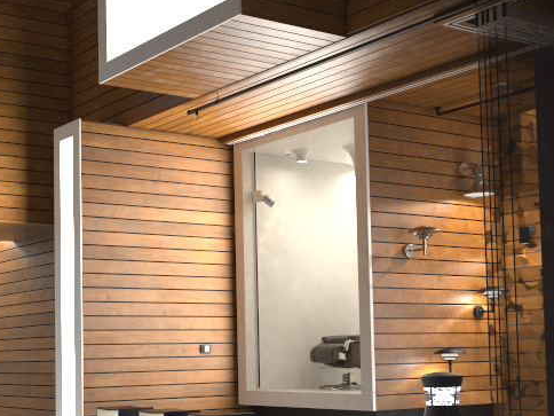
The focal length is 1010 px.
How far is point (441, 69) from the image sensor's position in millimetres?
8109

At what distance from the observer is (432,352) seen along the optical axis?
9.18 meters

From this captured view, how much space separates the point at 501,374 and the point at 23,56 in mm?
6475

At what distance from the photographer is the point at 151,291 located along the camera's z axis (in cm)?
984

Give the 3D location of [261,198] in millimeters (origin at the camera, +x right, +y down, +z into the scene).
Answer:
(-160, -90, 10412)

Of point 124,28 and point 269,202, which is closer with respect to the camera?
point 124,28

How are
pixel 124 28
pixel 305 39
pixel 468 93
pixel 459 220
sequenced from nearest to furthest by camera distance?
pixel 305 39 → pixel 124 28 → pixel 468 93 → pixel 459 220

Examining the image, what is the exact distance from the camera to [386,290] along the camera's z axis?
8.93 meters

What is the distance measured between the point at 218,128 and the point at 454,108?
92.0 inches

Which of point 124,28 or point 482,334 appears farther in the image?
point 482,334

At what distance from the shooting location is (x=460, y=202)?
9.64m

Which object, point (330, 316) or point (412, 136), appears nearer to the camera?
point (412, 136)

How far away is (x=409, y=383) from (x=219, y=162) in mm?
3117

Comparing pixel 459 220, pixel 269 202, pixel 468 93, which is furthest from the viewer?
pixel 269 202

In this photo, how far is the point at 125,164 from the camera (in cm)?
987

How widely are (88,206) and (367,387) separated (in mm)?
3114

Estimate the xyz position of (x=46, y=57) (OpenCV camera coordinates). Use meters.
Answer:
(-2.44, -1.58, 10.79)

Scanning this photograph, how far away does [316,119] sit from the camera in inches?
376

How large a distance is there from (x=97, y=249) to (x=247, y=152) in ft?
6.44

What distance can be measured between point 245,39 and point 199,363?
392 cm

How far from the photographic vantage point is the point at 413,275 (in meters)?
9.16

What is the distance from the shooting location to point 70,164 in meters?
9.71

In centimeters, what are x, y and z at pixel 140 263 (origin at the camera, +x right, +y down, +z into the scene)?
(-133, 53, 980)
